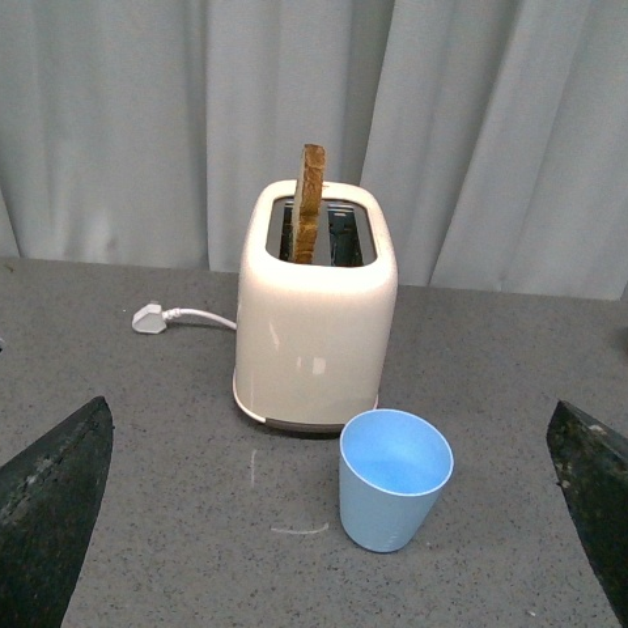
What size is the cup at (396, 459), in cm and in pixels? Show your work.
True span ≈ 9.9 cm
Opposite edges: (396, 410), (396, 548)
Span in pixels = 548 - 410 = 138 px
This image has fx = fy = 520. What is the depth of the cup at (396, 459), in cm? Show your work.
Distance from the camera = focal length * true span / span in pixels = 520 * 9.9 / 138 = 37.3 cm
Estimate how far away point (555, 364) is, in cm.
59.3
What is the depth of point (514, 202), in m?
0.639
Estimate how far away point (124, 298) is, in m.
0.659
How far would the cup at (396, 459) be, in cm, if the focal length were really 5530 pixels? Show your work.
Distance from the camera = focal length * true span / span in pixels = 5530 * 9.9 / 138 = 396.7 cm
